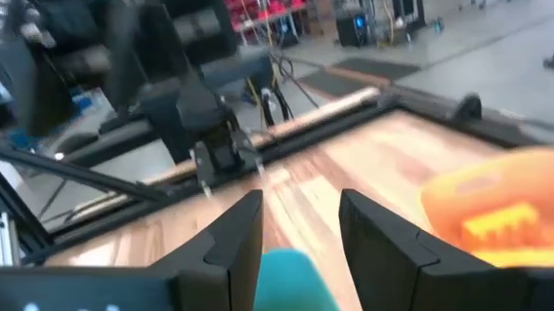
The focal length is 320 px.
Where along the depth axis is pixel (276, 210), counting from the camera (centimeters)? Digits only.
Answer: 48
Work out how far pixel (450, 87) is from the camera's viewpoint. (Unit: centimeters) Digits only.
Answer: 264
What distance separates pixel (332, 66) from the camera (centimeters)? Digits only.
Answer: 422
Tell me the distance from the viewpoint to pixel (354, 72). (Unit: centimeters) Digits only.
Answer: 374
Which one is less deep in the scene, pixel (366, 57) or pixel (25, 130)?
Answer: pixel (25, 130)
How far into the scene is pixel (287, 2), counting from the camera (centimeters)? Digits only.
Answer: 498
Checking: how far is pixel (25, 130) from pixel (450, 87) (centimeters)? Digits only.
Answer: 299
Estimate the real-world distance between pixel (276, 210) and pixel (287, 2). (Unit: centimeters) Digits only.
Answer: 516
